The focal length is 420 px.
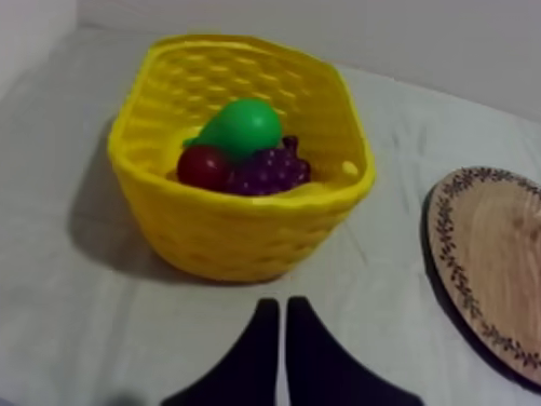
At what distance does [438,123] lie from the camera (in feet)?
1.79

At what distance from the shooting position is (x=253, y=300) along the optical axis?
0.30m

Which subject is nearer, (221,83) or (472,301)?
(472,301)

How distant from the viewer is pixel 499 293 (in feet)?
1.11

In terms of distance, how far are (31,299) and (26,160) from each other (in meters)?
0.16

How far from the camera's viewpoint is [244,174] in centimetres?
32.1

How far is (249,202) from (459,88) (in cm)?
54.0

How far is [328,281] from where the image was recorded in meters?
0.33

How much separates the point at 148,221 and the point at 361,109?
1.201 ft

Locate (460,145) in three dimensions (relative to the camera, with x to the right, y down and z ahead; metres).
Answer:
(0.254, -0.078, 0.516)

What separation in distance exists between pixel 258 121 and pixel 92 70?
10.66 inches

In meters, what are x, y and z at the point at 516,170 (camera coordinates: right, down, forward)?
(0.338, -0.046, 0.502)

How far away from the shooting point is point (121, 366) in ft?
0.80

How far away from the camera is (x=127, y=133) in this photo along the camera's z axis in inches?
10.59

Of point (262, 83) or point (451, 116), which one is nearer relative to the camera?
point (262, 83)

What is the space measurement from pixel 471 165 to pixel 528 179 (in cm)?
8.4

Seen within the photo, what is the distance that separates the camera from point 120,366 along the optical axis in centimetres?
24.3

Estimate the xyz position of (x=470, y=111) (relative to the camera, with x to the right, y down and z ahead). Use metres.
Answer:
(0.315, -0.145, 0.595)

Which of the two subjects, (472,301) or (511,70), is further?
(511,70)

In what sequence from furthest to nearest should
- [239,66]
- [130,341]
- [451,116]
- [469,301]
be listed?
1. [451,116]
2. [239,66]
3. [469,301]
4. [130,341]

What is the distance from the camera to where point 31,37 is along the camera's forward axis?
465mm

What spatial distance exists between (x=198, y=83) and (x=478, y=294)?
328 millimetres

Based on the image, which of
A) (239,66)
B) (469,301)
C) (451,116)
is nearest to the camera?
(469,301)
